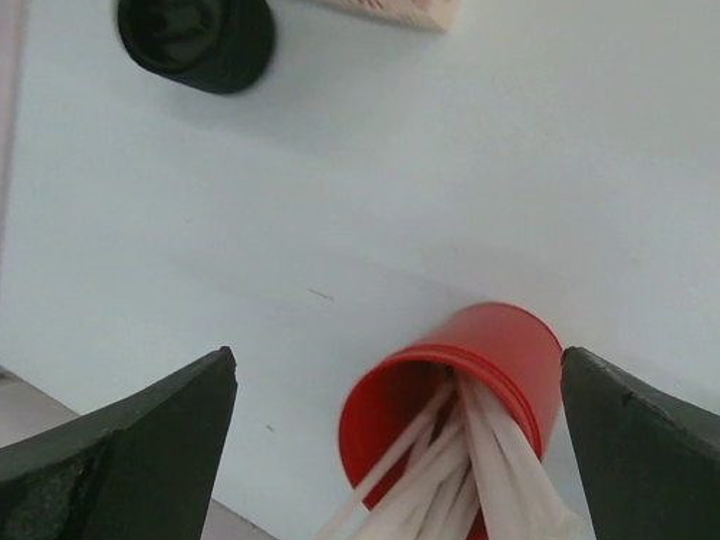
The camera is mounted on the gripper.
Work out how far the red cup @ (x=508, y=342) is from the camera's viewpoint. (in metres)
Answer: 0.321
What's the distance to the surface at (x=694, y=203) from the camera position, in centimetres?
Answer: 34.2
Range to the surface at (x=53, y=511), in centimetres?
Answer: 7.4
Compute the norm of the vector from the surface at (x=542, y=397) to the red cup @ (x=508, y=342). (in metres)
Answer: 0.038
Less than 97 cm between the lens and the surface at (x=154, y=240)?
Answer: Yes.
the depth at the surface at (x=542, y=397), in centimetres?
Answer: 29.8
